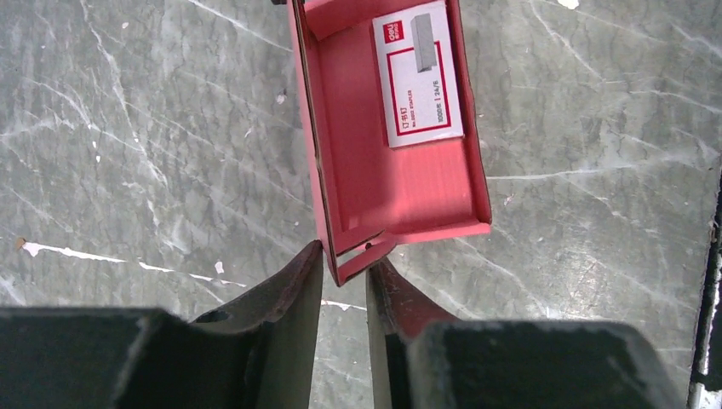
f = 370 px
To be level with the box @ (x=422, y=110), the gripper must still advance 7.1 centimetres.
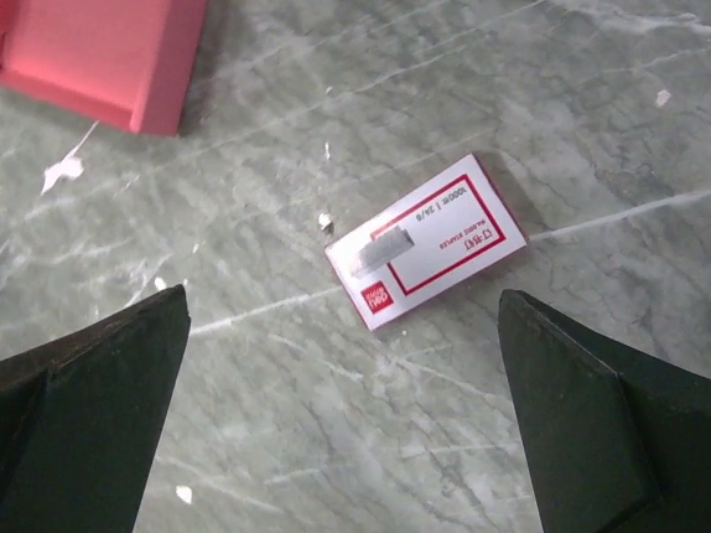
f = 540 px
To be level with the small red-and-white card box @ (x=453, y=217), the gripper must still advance 4.5 centimetres.
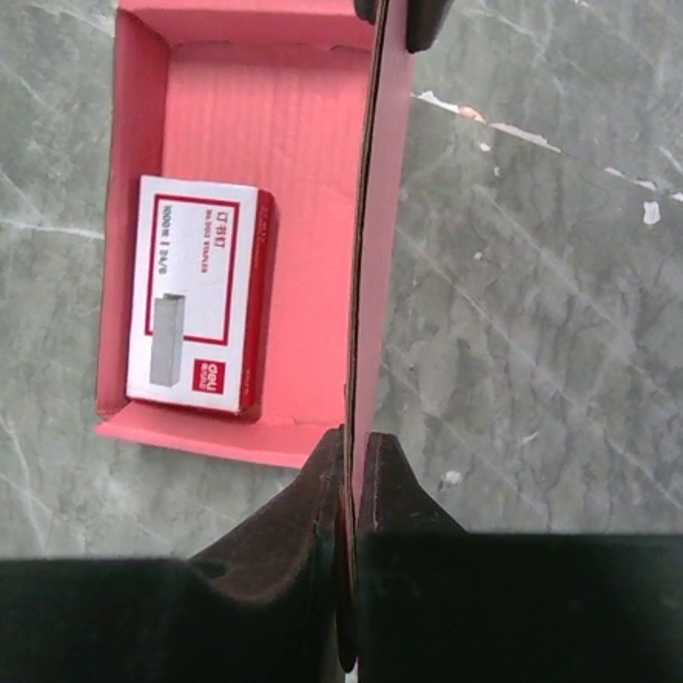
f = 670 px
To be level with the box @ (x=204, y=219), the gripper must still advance 8.0 centimetres.
